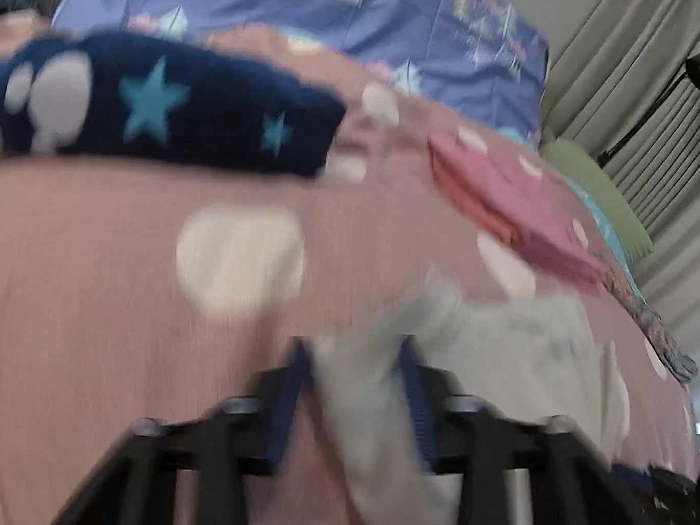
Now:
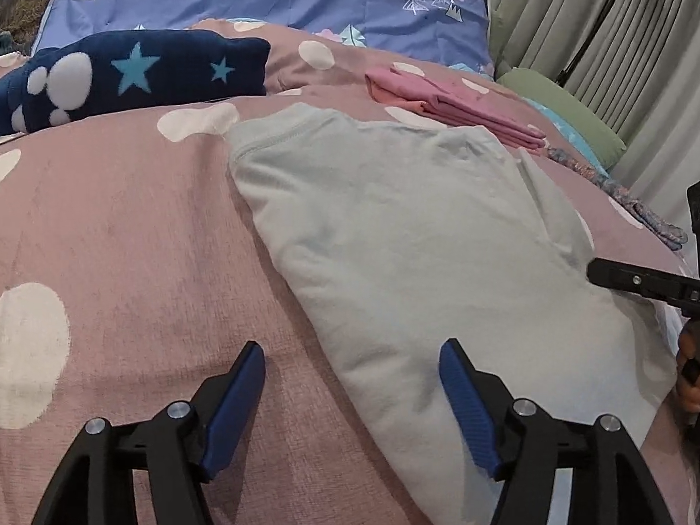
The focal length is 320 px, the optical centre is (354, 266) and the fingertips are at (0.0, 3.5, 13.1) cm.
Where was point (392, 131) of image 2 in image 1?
[506, 328]
